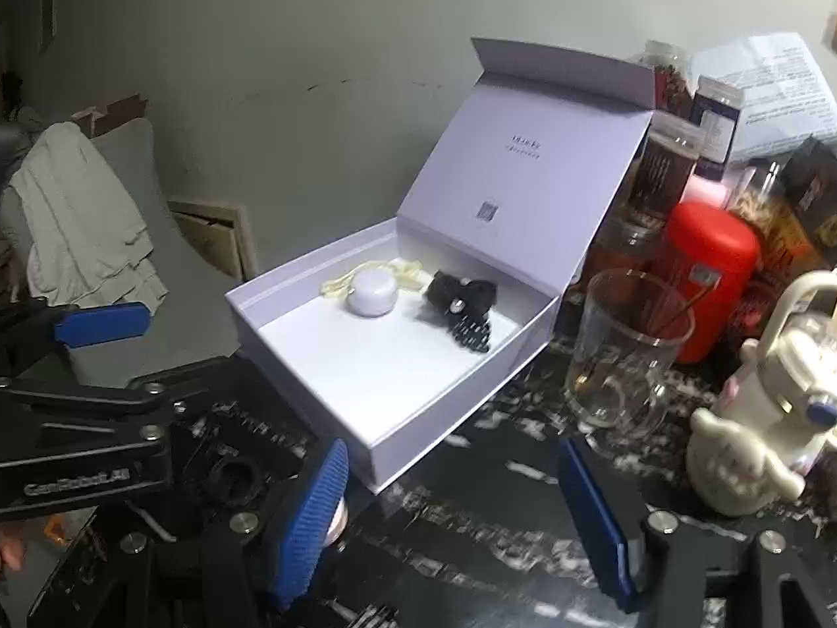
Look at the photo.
Making a collage where they overlap and the real depth order is kept, which of the red canister or the white character kettle goes in front? Return JSON. -> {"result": "the white character kettle"}
If you pull the red canister toward the centre of the photo, on which side of it are you, right or left? Return JSON. -> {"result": "left"}
Which of the red canister or the white character kettle sits with a smaller gap to the image's lower border? Return JSON. -> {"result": "the white character kettle"}
In a top-to-bottom list of what's in the photo, would the red canister be placed ahead of the white character kettle? Return JSON. -> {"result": "yes"}
